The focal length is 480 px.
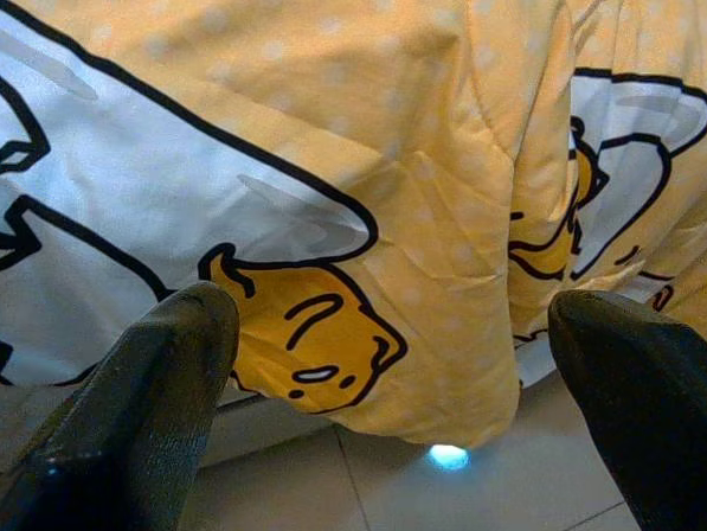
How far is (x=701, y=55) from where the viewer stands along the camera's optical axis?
344 mm

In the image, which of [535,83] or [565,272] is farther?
[565,272]

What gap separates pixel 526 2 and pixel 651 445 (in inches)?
9.33

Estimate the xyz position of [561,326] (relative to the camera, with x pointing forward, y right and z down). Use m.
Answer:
(0.098, 0.043, 0.013)

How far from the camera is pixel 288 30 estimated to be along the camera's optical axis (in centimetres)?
22.6

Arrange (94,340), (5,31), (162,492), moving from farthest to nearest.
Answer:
(94,340), (5,31), (162,492)

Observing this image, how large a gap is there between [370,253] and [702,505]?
0.230 metres

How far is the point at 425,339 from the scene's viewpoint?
309mm

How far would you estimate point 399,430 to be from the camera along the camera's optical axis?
0.370m

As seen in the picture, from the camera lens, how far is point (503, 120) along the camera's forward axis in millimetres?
240

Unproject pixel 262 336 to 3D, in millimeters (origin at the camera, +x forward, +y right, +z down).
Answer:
(312, -59, 46)

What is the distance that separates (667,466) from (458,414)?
31.1 centimetres

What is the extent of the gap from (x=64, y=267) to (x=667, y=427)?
0.788 feet

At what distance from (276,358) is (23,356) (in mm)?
141

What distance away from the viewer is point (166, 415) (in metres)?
0.068

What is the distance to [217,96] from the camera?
226mm

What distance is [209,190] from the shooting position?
228 millimetres

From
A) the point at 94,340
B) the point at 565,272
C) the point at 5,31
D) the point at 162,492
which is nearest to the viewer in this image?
the point at 162,492

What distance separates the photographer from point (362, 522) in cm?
70.0

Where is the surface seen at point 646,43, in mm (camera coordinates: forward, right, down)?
(328, 202, -153)

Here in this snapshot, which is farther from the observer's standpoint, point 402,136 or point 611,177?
point 611,177

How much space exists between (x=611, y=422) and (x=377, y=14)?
20.7 cm

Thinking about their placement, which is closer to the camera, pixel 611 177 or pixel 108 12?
pixel 108 12
